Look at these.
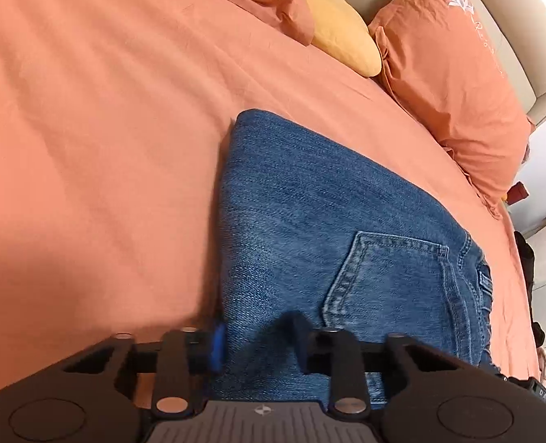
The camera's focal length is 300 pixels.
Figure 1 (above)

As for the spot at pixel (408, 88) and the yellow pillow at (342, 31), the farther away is the spot at pixel (408, 88).
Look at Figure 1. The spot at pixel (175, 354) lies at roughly 0.080 m from the camera.
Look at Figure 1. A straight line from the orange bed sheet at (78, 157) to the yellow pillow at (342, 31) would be 0.523 m long.
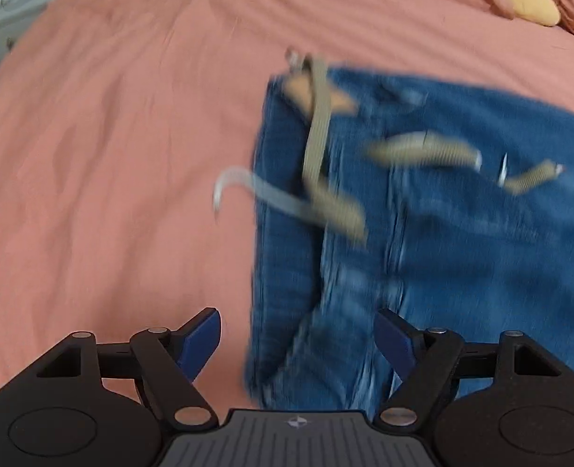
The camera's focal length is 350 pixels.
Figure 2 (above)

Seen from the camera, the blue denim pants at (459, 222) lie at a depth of 0.228 m.
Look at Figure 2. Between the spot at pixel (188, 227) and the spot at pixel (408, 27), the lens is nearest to the spot at pixel (188, 227).
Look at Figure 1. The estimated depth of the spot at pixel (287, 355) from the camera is 0.131 m.
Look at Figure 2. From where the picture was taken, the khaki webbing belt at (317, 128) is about 0.285 m away.
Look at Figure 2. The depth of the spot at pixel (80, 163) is 0.297 m.
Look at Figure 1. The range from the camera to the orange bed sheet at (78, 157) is 0.141 m.
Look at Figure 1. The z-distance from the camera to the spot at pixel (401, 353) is 0.081 m.
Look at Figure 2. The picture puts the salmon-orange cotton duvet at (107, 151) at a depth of 0.303 m.
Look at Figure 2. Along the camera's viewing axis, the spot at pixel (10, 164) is 0.297 m out.
